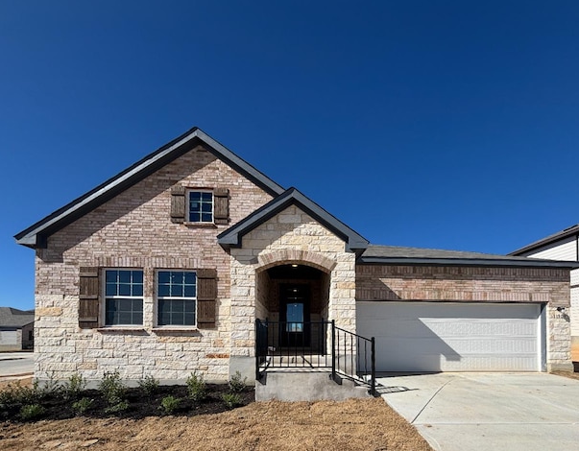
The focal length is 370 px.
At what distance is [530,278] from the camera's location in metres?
11.0

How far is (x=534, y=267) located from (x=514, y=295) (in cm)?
101

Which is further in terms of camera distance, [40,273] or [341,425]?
[40,273]

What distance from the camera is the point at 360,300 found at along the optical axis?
34.7 ft

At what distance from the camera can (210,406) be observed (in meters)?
7.25

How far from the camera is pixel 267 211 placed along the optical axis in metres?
8.77

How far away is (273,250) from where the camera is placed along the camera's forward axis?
28.9 feet

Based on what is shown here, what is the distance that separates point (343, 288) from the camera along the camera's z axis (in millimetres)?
8683

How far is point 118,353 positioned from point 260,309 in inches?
143

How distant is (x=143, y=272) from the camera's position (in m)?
9.53

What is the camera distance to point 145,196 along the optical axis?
390 inches

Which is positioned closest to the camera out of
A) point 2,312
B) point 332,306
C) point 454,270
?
point 332,306

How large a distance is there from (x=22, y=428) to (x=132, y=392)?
7.33 ft

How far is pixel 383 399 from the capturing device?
288 inches

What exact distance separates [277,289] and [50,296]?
6566 mm

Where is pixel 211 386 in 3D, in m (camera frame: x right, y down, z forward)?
(-1.83, 3.79, 8.77)

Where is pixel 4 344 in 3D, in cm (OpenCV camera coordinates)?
(-2768, 1152, 3630)

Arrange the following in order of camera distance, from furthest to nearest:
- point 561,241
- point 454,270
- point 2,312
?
point 2,312, point 561,241, point 454,270

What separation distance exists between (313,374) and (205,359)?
3101 mm

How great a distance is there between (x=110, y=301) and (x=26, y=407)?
2.93 m

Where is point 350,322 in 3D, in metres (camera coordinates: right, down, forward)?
(1.41, 2.24, 8.56)

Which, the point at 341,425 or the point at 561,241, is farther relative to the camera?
the point at 561,241

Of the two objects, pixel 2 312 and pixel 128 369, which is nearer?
pixel 128 369
